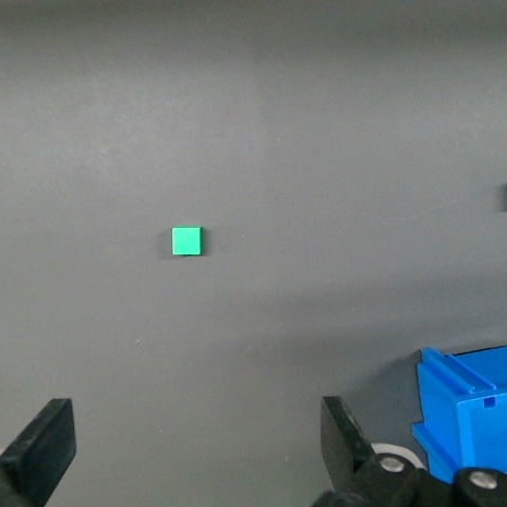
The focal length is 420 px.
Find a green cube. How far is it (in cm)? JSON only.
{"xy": [186, 244], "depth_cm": 57.6}
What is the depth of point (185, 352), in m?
0.61
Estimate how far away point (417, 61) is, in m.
0.55
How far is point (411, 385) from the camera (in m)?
0.62
